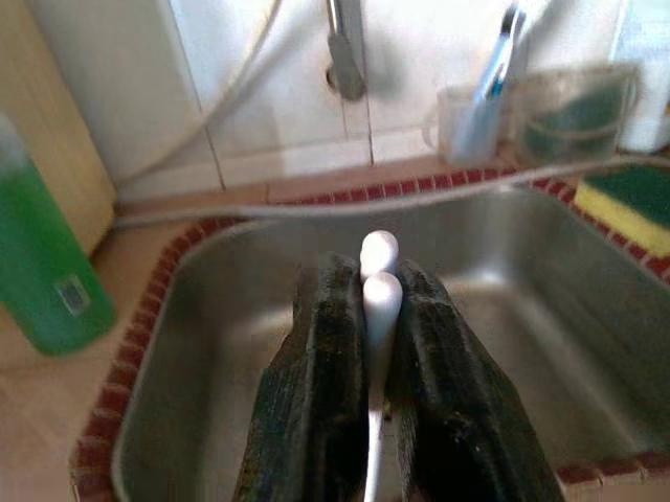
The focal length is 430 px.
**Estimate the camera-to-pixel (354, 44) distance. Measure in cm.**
45.9

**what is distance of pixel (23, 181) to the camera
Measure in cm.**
26.0

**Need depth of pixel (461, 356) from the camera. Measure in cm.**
6.5

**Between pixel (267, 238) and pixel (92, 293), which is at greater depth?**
pixel (267, 238)

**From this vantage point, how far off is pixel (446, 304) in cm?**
7.6

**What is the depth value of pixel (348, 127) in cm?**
50.7

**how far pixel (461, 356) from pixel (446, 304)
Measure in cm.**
1.2

